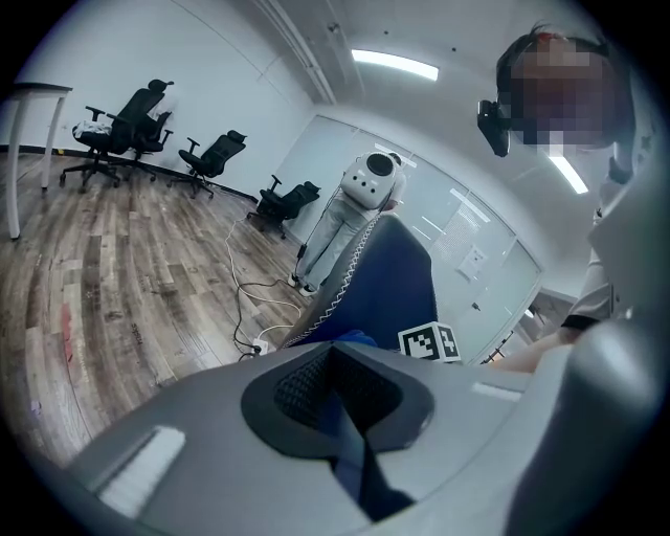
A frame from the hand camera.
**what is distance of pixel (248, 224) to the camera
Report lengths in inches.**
The camera sees pixel (248, 224) at a depth of 79.6 in.

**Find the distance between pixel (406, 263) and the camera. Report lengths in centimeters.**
The distance from the camera to pixel (406, 263) is 33.0 cm.

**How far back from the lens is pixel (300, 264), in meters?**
In this image, the depth of pixel (300, 264) is roughly 1.411 m.

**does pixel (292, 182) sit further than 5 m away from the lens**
no

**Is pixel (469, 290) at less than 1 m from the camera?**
no

